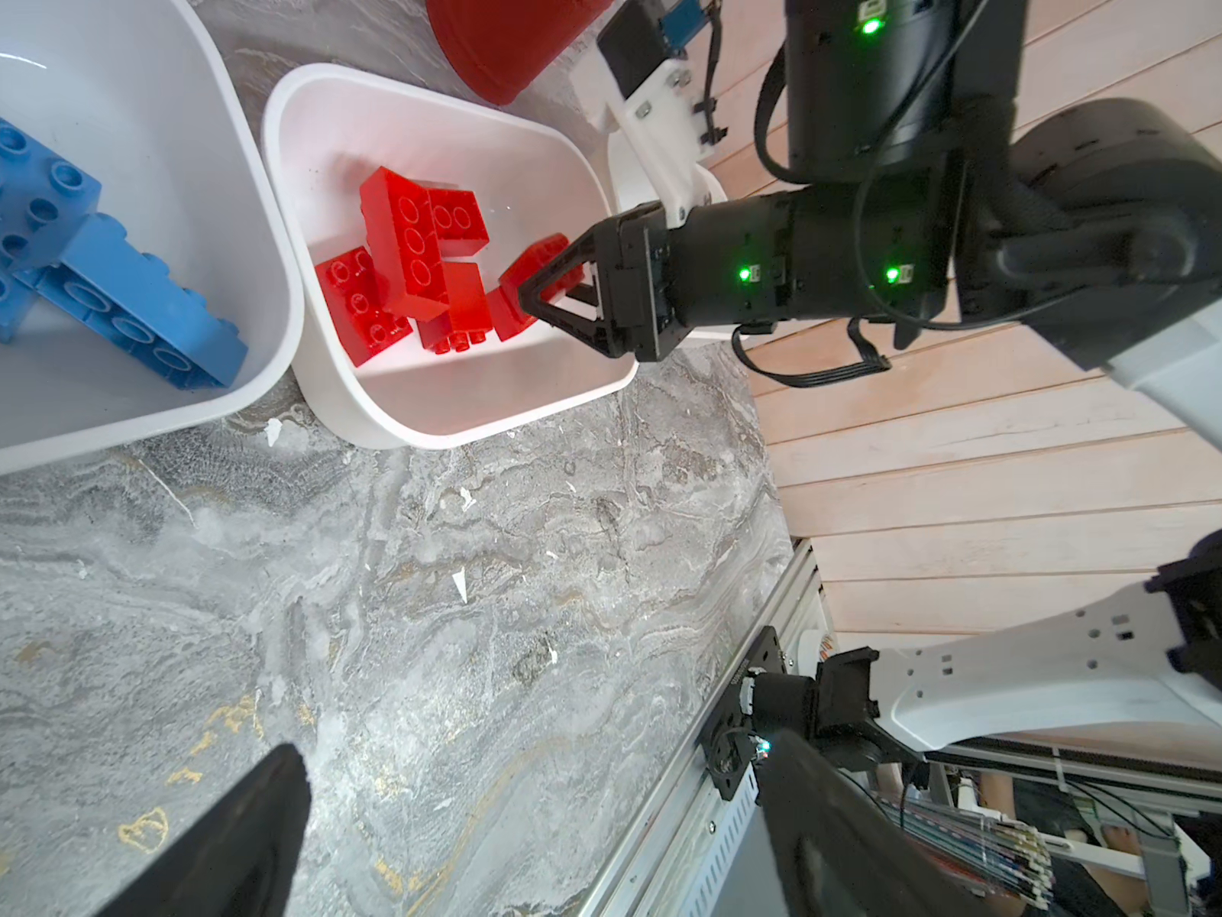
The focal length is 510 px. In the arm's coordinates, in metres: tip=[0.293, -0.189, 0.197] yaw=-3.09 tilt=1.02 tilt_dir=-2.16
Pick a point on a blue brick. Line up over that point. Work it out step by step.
Blue brick: pixel (7, 189)
Spot straight below the gripper: (241, 686)
Error right in the picture ≈ -0.103 m
Error up in the picture ≈ 0.158 m
Picture right, in the arm's axes = (cos(yaw), sin(yaw)) = (cos(-3.09), sin(-3.09)) = (-0.999, -0.052)
Picture up, in the arm's axes = (-sin(yaw), cos(yaw)) = (0.052, -0.999)
Move = error right × picture right + error up × picture up = -0.103 × (-0.999, -0.052) + 0.158 × (0.052, -0.999) = (0.111, -0.152) m
Goal = tip + move = (0.293, -0.189) + (0.111, -0.152) = (0.404, -0.341) m
Length of the move = √(0.111² + (-0.152)²) = 0.188 m
Lined up before moving (within 0.02 m)? 0.188 ≥ 0.02, so no
